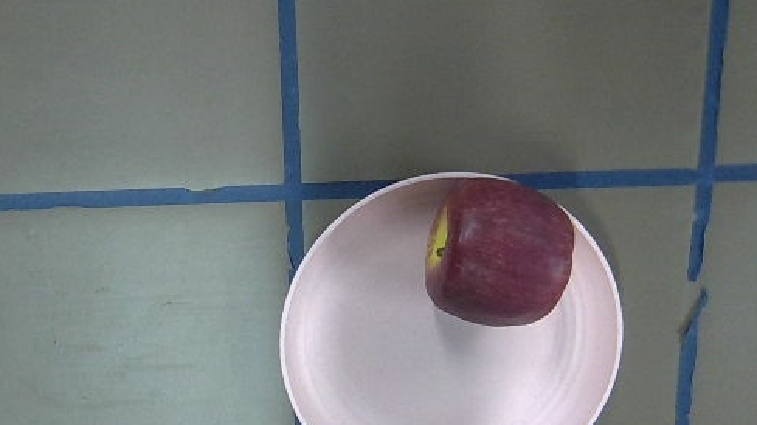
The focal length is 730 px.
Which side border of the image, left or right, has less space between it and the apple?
right
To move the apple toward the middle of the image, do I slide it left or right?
left
